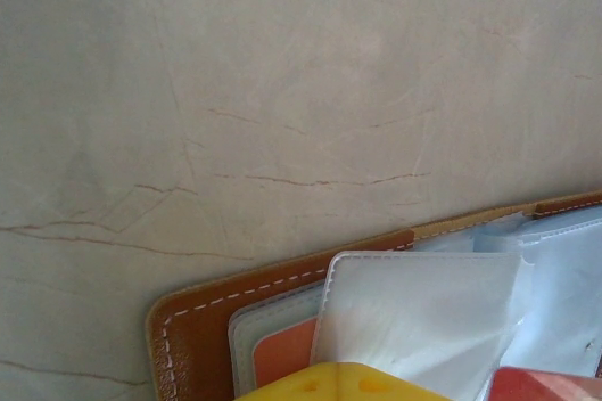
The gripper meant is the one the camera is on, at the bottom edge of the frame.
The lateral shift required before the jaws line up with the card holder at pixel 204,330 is 0.023 metres to the left.
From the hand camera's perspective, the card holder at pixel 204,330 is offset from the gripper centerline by 0.022 metres up.
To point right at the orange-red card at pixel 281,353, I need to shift 0.010 metres to the left and 0.013 metres up.
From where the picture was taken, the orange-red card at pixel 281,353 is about 0.083 metres away.
